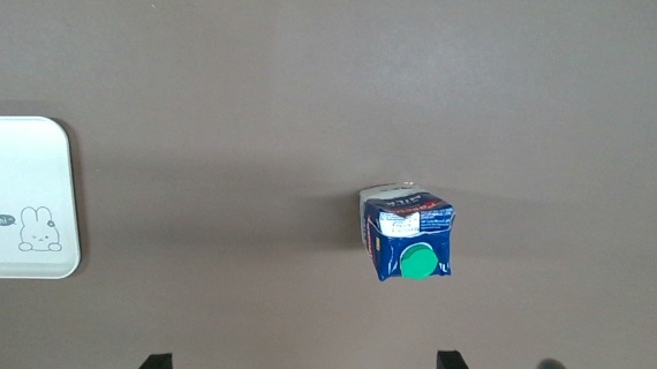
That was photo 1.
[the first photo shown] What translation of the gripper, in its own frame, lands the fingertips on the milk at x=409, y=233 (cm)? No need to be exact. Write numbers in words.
eight centimetres to the right, zero centimetres up, twenty-three centimetres forward

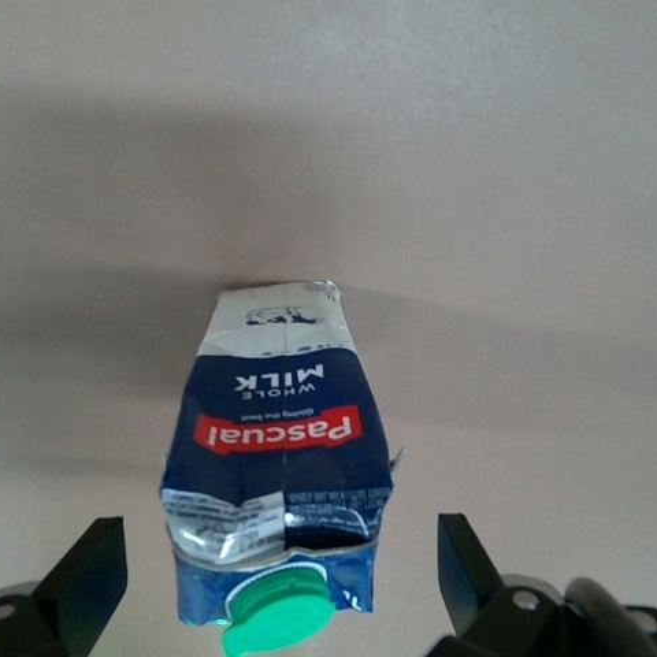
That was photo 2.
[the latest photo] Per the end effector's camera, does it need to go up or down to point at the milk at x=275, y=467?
up

